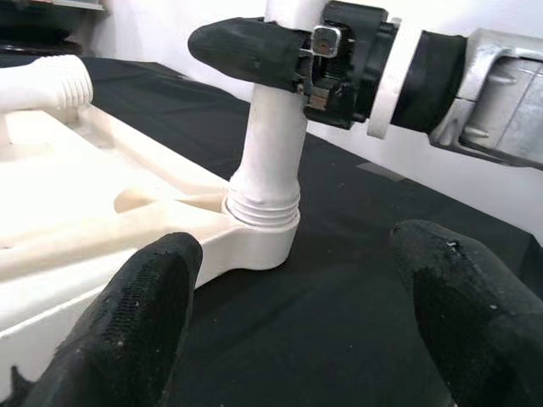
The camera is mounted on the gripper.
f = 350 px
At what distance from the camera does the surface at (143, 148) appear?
about 13.4 inches
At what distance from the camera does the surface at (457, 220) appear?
about 15.6 inches
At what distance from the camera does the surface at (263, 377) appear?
about 7.5 inches
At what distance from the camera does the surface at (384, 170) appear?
about 19.1 inches
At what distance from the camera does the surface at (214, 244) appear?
about 8.7 inches
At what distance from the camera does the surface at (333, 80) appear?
about 6.7 inches
